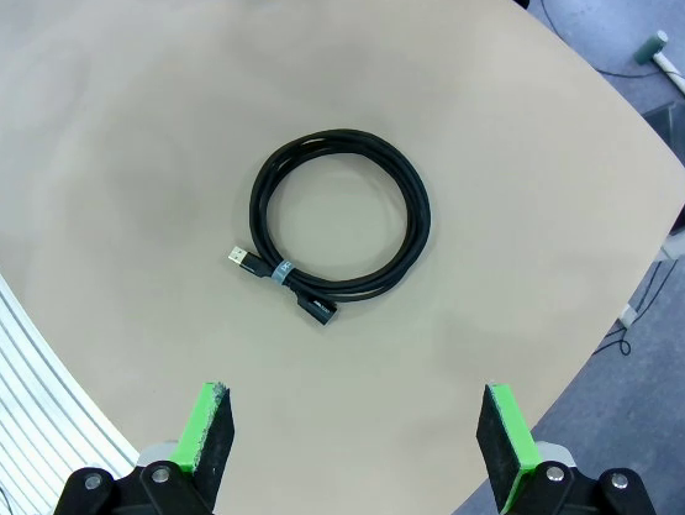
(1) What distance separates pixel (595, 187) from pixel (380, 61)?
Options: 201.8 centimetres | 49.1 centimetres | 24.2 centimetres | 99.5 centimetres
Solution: 24.2 centimetres
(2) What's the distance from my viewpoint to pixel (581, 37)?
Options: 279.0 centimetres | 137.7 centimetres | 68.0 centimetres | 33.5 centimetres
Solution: 137.7 centimetres
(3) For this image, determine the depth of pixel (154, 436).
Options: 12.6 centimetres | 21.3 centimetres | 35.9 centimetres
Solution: 35.9 centimetres
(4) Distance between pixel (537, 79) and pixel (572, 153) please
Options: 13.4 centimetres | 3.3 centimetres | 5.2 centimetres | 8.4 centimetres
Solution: 8.4 centimetres
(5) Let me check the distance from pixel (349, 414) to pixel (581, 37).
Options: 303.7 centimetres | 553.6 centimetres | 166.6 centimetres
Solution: 166.6 centimetres
